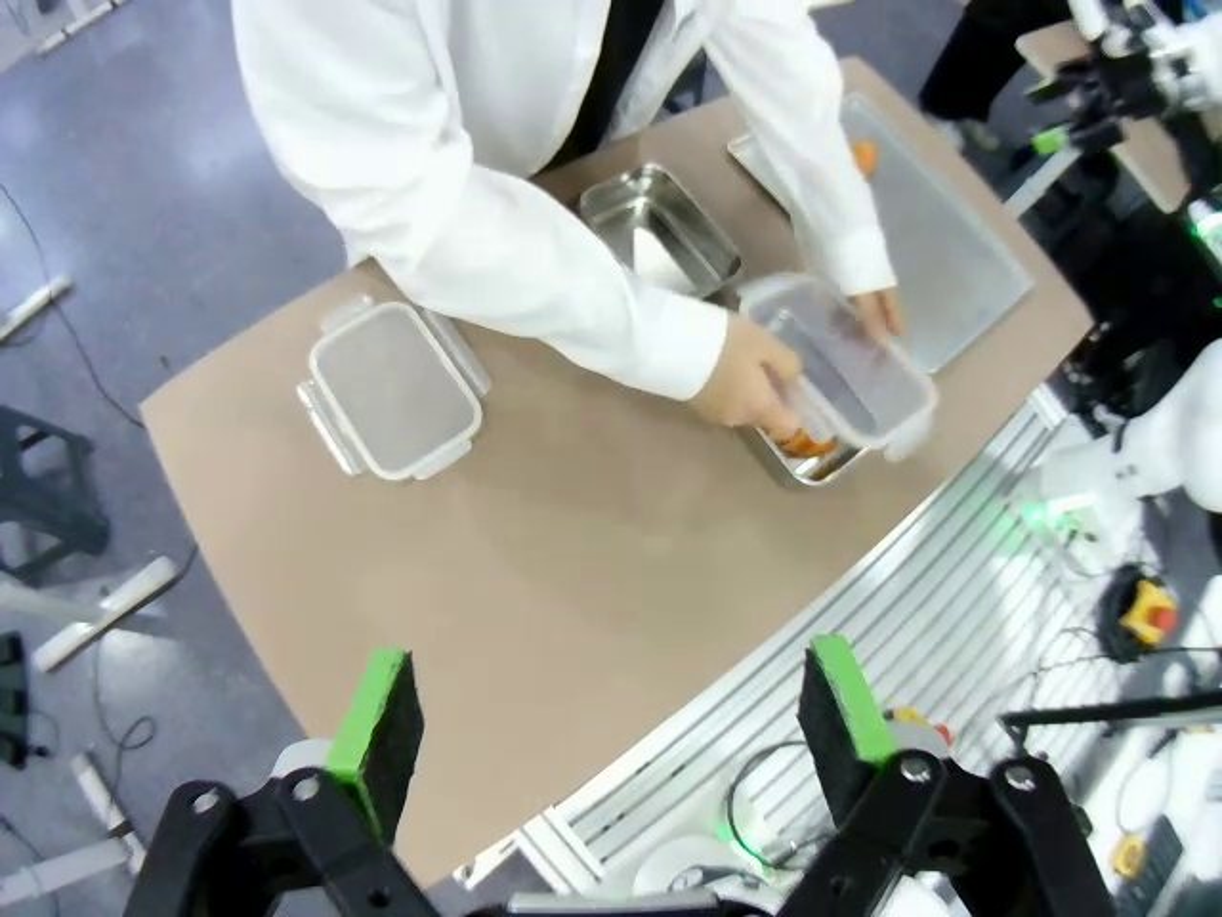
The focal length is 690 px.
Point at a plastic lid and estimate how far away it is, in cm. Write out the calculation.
Pixel: (401, 400)
Edge pixels: (342, 429), (449, 359)
Size in pixels = √((449 - 342)² + (429 - 359)²) = 128 px
True size ≈ 13.4 cm
Depth = focal length × true size / size in pixels = 690 × 13.4 / 128 = 72.2 cm
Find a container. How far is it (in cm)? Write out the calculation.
Pixel: (659, 234)
Edge pixels: (611, 180), (714, 293)
Size in pixels = √((714 - 611)² + (293 - 180)²) = 153 px
True size ≈ 18.2 cm
Depth = focal length × true size / size in pixels = 690 × 18.2 / 153 = 82.1 cm
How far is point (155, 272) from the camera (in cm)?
157.8
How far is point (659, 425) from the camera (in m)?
0.73
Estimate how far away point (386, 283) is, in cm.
73.3
